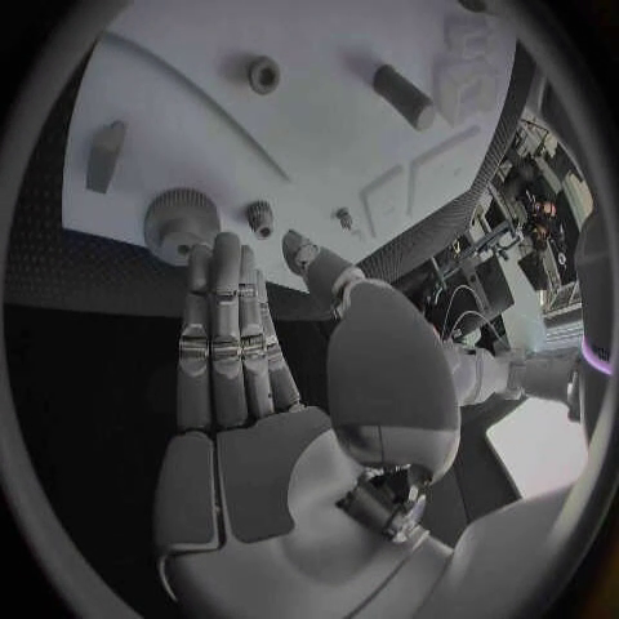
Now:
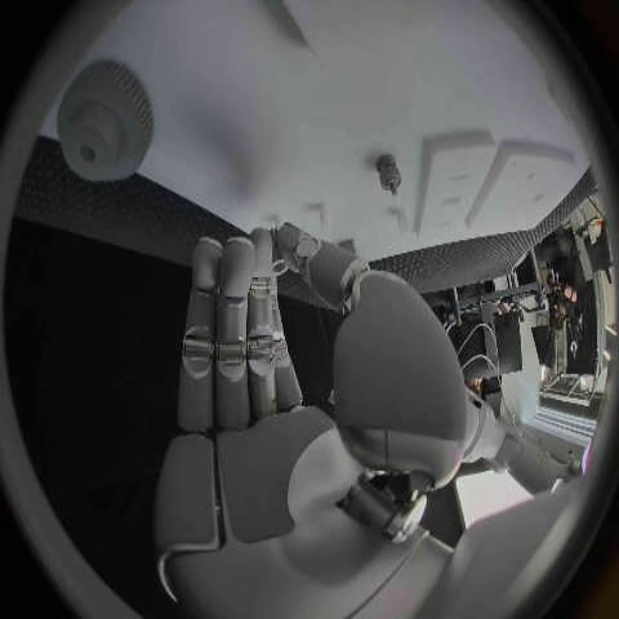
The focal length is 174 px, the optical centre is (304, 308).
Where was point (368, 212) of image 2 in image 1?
[338, 240]
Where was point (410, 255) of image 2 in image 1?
[378, 252]
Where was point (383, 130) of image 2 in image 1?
[336, 199]
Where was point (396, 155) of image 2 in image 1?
[347, 206]
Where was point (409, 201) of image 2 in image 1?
[363, 224]
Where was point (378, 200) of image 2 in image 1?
[343, 233]
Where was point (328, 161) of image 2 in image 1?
[309, 225]
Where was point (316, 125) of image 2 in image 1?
[301, 211]
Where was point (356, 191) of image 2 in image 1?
[328, 232]
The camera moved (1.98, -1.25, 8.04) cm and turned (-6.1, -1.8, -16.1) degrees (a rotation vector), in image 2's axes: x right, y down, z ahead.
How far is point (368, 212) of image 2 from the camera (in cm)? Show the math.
In image 1: (338, 240)
Lens distortion: too large to triangulate
Estimated depth ≈ 14.6 cm
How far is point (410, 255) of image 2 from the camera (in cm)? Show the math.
In image 1: (378, 252)
Lens distortion: too large to triangulate
Estimated depth ≈ 24.9 cm
